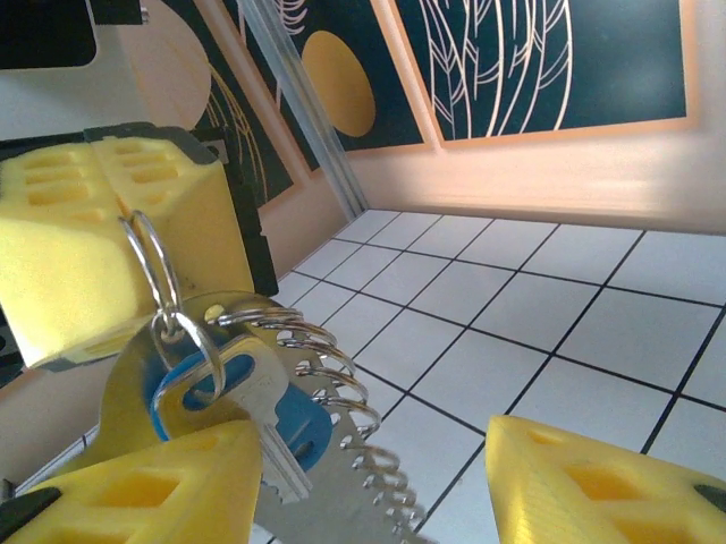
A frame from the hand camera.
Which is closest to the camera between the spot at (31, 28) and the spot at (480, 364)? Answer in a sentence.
Weighing the spot at (31, 28) against the spot at (480, 364) for camera distance, the nearer is the spot at (31, 28).
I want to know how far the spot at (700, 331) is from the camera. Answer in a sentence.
Looking through the camera, the spot at (700, 331) is about 36 cm away.
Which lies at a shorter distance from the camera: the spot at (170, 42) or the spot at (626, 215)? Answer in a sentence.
From the camera's viewpoint, the closer of the spot at (170, 42) and the spot at (626, 215) is the spot at (626, 215).
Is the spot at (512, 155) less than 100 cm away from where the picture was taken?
yes
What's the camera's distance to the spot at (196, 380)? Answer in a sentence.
From the lens, the spot at (196, 380) is about 8 cm away.
